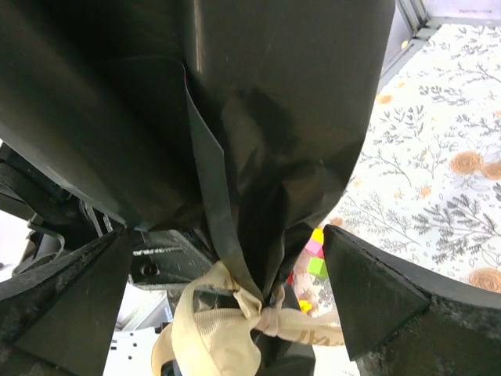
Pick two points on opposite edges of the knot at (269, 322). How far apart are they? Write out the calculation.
True span: about 1.2 cm
Endpoints: (265, 333), (275, 308)
Span in pixels = sqrt((275 - 265)^2 + (333 - 308)^2) = 27 px
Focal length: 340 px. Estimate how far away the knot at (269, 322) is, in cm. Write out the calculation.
Distance from the camera = focal length * true span / span in pixels = 340 * 1.2 / 27 = 15.1 cm
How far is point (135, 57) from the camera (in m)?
0.113
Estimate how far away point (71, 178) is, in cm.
11.9
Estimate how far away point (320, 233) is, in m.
0.563
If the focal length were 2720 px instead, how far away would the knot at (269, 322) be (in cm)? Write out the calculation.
Distance from the camera = focal length * true span / span in pixels = 2720 * 1.2 / 27 = 120.9 cm
